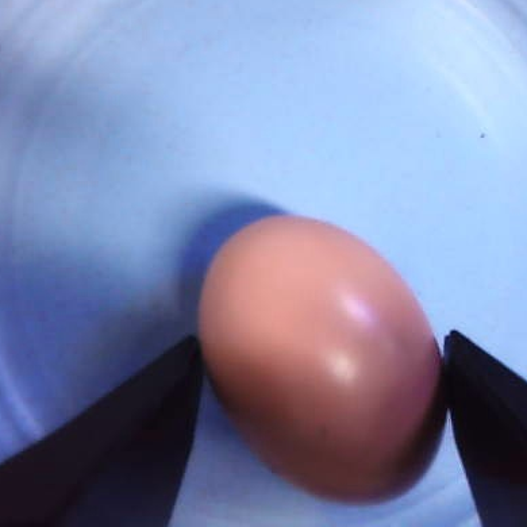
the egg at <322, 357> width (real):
39 mm
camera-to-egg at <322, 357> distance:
100 mm
